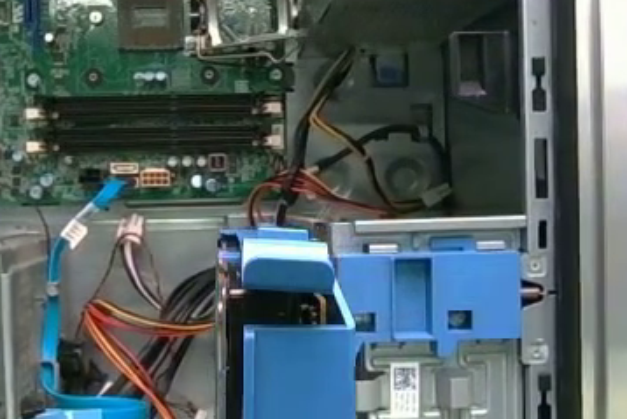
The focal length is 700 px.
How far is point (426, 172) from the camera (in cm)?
46.2
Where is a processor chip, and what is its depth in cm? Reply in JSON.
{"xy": [149, 9], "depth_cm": 44.6}
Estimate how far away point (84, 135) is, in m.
0.443
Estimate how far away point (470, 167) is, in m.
0.404
